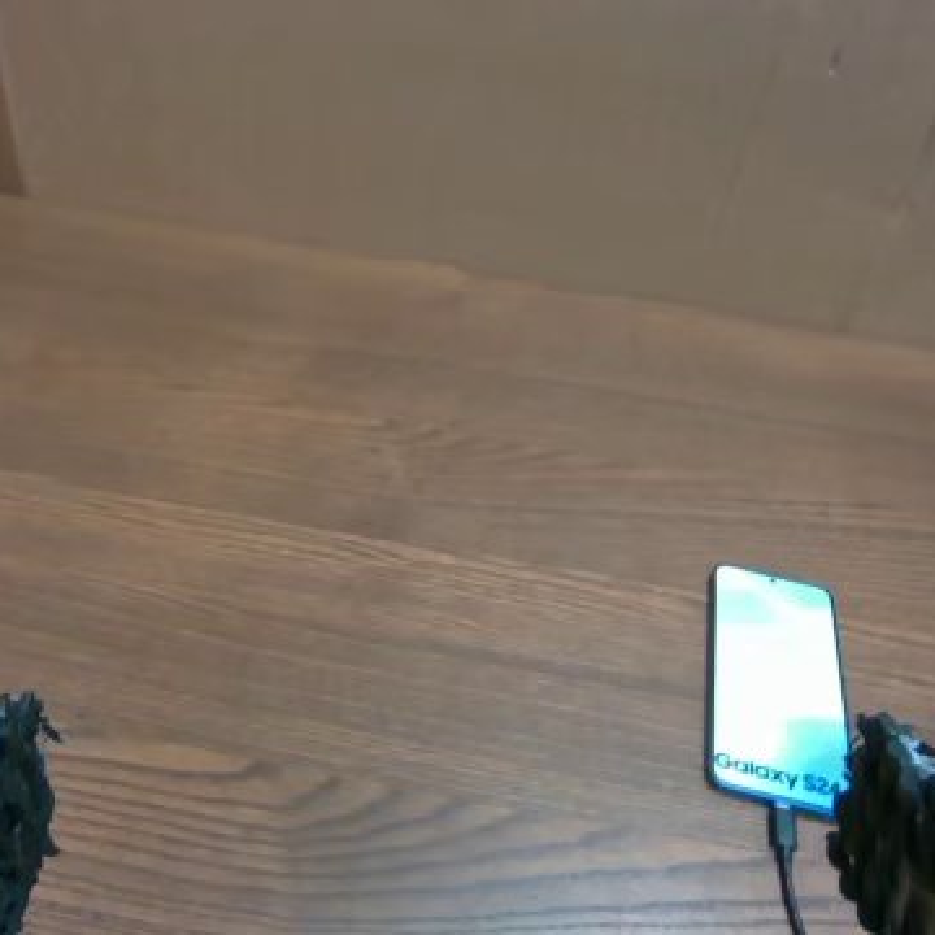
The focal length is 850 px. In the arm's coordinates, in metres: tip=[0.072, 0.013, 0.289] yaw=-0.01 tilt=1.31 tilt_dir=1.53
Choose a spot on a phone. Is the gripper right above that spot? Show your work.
Phone: at (780, 741)
Where the gripper would land: below the image
Error right in the image ≈ 0.215 m
Error up in the image ≈ 0.195 m
Image right, in the arm's axes = (cos(yaw), sin(yaw)) = (cos(-0.01), sin(-0.01)) = (1.000, -0.010)
Image up, in the arm's axes = (-sin(yaw), cos(yaw)) = (0.010, 1.000)
Move = error right × image right + error up × image up = 0.215 × (1.000, -0.010) + 0.195 × (0.010, 1.000) = (0.217, 0.193) m
Goal = tip + move = (0.072, 0.013) + (0.217, 0.193) = (0.289, 0.206) m
Length of the move = √(0.217² + 0.193²) = 0.290 m
Lined up (within 0.02 m)? 0.290 ≥ 0.02, so no
